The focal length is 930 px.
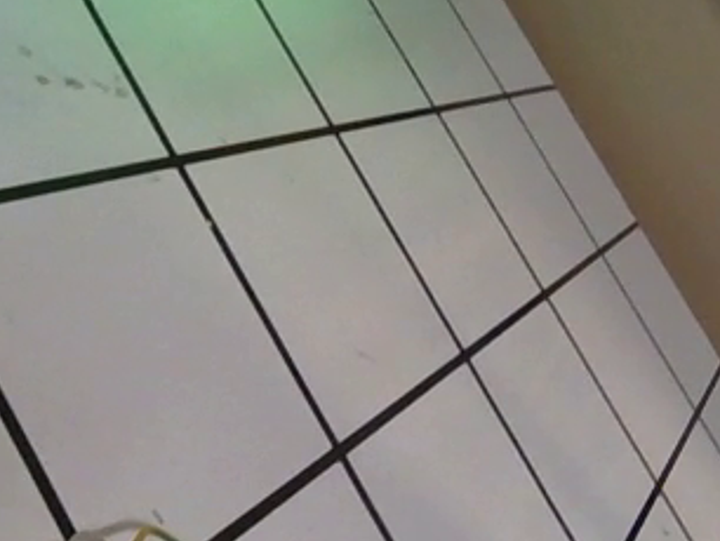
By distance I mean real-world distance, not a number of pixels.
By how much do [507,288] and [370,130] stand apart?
3.64 inches

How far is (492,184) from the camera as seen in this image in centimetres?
46.3

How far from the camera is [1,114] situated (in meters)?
0.232

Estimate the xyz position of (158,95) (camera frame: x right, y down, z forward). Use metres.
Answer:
(-0.063, -0.055, 0.288)

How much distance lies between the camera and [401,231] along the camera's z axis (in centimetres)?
37.0

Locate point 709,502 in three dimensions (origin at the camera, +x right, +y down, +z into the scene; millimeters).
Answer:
(169, 114, 484)

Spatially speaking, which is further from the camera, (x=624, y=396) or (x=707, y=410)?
(x=707, y=410)

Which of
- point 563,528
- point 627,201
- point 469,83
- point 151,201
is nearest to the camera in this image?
point 151,201

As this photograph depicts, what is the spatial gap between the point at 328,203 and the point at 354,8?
0.456 feet

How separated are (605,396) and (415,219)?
135mm

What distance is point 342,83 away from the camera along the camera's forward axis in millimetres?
391

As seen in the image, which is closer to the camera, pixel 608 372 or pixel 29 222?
pixel 29 222

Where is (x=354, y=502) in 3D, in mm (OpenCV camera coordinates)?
(-2, 67, 270)

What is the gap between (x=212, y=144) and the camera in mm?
299

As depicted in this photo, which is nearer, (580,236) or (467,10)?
(580,236)

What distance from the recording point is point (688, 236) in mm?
668

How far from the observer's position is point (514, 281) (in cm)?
43.0

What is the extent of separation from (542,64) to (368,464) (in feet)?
1.310

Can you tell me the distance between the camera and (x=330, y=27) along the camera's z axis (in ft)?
1.336

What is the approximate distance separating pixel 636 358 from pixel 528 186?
0.338 feet

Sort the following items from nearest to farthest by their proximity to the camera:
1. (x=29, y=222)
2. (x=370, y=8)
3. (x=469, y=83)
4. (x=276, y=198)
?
1. (x=29, y=222)
2. (x=276, y=198)
3. (x=370, y=8)
4. (x=469, y=83)

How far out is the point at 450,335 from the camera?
36.1 centimetres

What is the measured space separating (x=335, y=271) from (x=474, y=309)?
3.40 inches
